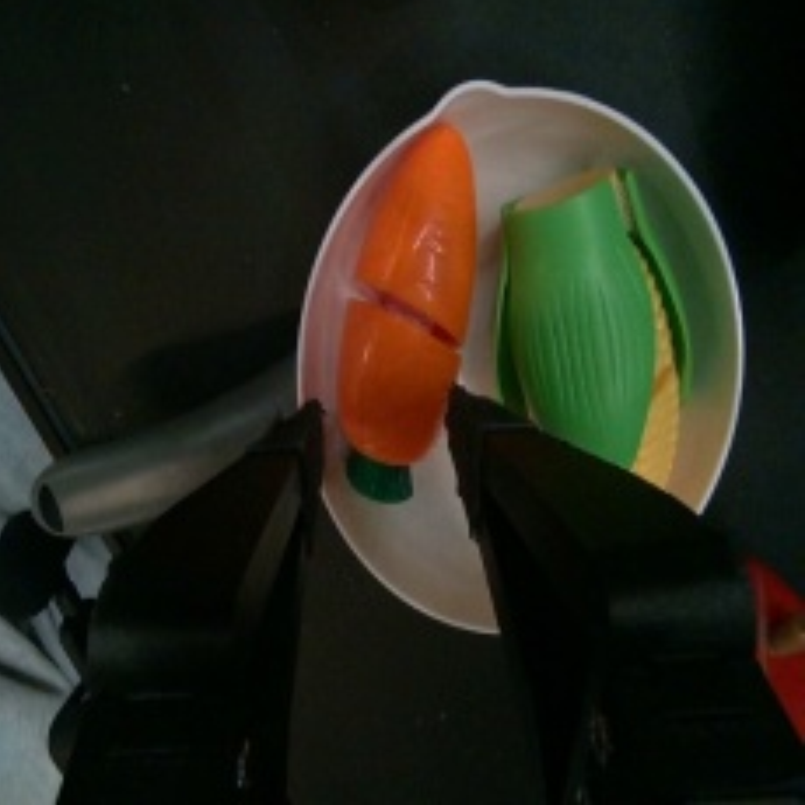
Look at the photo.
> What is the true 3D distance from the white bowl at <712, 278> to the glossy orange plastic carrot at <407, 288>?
7.6 cm.
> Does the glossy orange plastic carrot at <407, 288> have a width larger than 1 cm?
Yes.
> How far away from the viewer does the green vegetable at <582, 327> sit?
13.5 cm.
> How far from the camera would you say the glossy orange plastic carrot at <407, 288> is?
15.2 cm.
